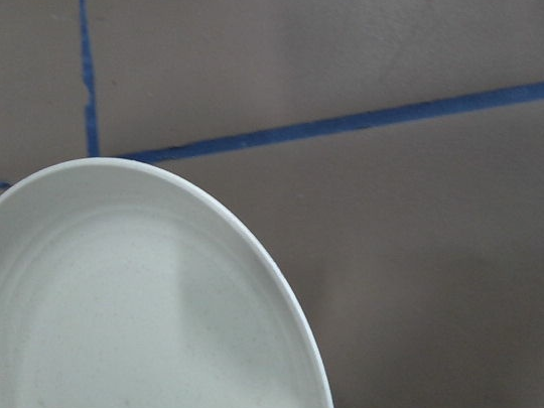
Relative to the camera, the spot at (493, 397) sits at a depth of 0.256 meters.
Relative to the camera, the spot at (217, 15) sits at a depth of 0.316 meters.
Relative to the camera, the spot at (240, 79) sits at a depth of 0.309 meters.
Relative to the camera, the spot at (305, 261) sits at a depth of 0.289 meters.
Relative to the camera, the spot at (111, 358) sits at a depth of 0.205 meters.
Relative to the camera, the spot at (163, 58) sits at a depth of 0.325 meters.
